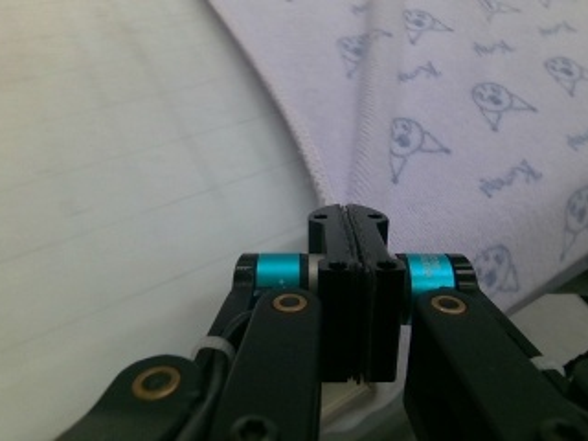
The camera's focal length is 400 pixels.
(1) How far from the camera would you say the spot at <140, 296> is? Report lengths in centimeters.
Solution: It's 10.4 centimeters away.
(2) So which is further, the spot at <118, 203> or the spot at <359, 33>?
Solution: The spot at <359, 33>, by depth.
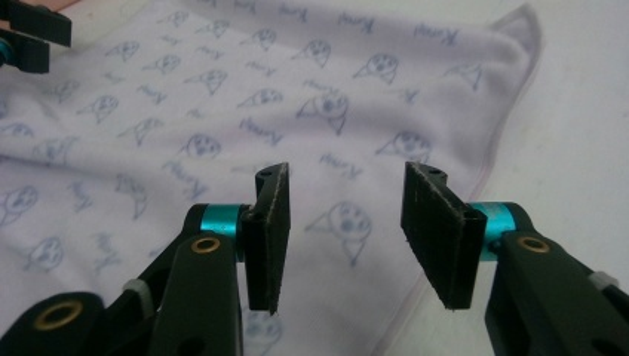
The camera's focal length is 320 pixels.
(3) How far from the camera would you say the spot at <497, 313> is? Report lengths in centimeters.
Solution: It's 6.9 centimeters away.
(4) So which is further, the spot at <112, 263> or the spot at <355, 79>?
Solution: The spot at <355, 79>, by depth.
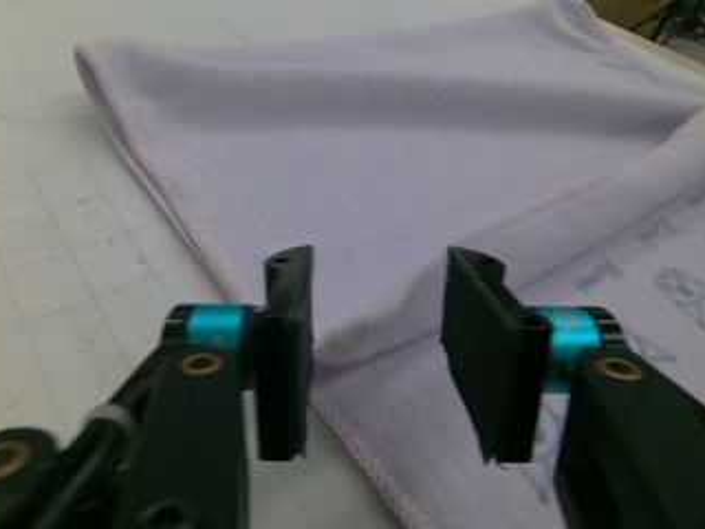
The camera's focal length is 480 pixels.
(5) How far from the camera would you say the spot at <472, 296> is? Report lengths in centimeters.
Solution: It's 9.0 centimeters away.
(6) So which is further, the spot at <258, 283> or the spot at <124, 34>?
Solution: The spot at <124, 34>, by depth.
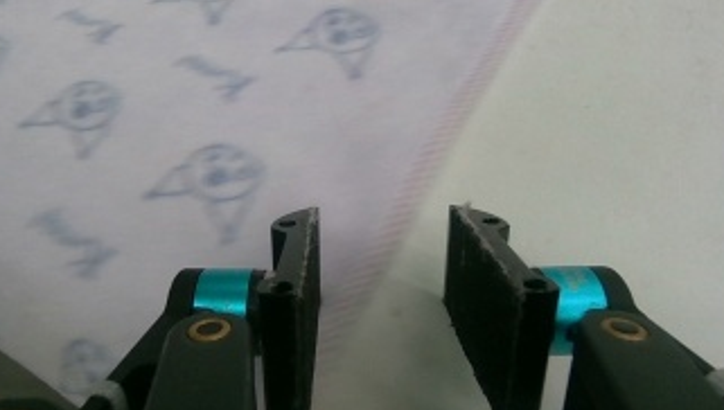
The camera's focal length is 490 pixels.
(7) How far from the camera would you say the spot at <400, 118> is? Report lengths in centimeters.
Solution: It's 14.4 centimeters away.
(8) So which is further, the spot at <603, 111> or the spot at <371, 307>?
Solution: The spot at <603, 111>, by depth.
